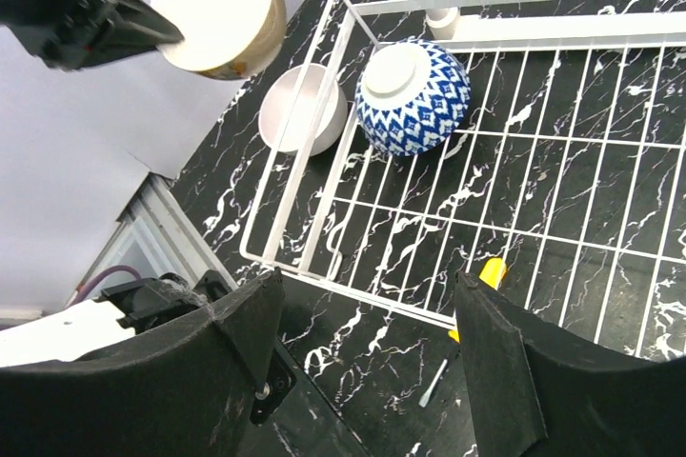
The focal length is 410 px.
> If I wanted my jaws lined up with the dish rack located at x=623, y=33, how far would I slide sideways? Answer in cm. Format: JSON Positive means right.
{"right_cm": 21.3}
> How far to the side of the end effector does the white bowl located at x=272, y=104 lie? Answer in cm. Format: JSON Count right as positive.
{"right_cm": -12.6}
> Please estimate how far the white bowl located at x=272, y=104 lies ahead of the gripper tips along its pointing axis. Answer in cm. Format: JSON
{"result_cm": 36.0}
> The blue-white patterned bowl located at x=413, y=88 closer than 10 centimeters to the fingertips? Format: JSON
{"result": false}
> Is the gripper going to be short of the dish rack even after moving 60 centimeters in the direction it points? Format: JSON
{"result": false}
